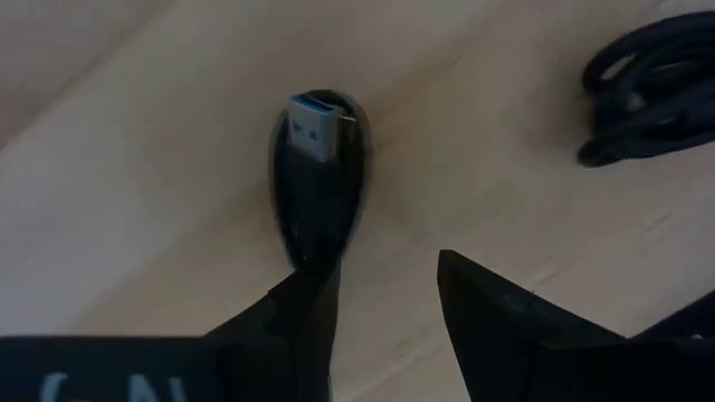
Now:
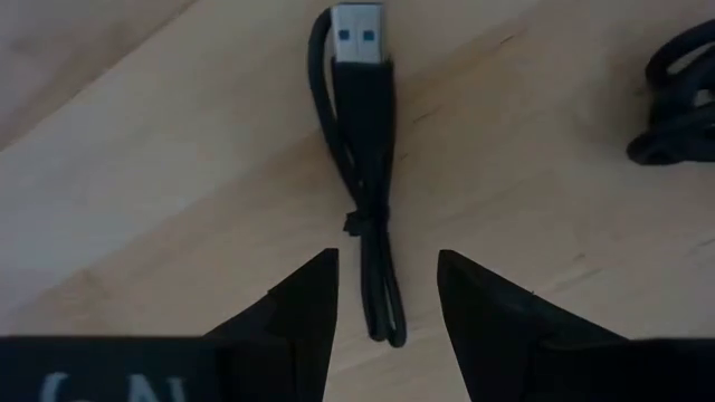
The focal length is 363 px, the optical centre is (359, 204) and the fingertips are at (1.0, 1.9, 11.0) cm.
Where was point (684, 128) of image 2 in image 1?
[626, 133]
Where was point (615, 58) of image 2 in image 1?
[551, 67]
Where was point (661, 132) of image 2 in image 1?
[607, 137]
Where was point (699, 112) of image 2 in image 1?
[638, 117]
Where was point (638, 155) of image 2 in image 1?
[589, 160]
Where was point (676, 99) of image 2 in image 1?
[615, 106]
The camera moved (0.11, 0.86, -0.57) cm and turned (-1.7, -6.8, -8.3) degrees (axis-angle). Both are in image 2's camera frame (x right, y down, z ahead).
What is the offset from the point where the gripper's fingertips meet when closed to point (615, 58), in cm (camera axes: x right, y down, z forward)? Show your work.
Match in image 1: (551, 67)
Lens distortion: small
Corrected for the turn = (551, 67) rotated by (1.7, 6.8, 8.3) degrees = (634, 78)
Disparity in y = 78 − 58 = 20 px
Pixels from centre = 78 − 204 = -126 px
Depth = (focal length × move down − pixels from centre × move ahead) ÷ disparity = (363 × 0.86 − (-126) × (-0.57)) ÷ 20 = (312.18 − 71.82) ÷ 20 = 240.36 ÷ 20 = 12.0 cm
Right of the camera ≈ 8.6 cm
Down from the camera ≈ -4.9 cm
Offset = (right, down, depth) − fingertips = (8.6, -4.9, 12.0) − (1.0, 1.9, 11.0) = (7.6, -6.8, 1.0) cm
Would the fingertips close on that exact spot? no
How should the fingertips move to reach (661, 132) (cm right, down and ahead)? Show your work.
Match in image 1: (607, 137)
Lens distortion: small
Corrected for the turn = (607, 137) rotated by (1.7, 6.8, 8.3) degrees = (686, 162)
Disparity in y = 162 − 132 = 30 px
Pixels from centre = 162 − 204 = -42 px
Depth = (focal length × move down − pixels from centre × move ahead) ÷ disparity = (363 × 0.86 − (-42) × (-0.57)) ÷ 30 = (312.18 − 23.94) ÷ 30 = 288.24 ÷ 30 = 9.6 cm
Right of the camera = (x − centre x) × depth ÷ focal length = (661 − 359) × 9.6 ÷ 363 = 8.0 cm
Down from the camera = (y − centre y) × depth ÷ focal length = (132 − 204) × 9.6 ÷ 363 = -1.9 cm
Offset = (right, down, depth) − fingertips = (8.0, -1.9, 9.6) − (1.0, 1.9, 11.0) = (7.0, -3.8, -1.4) cm
Would the fingertips close on that exact spot? no
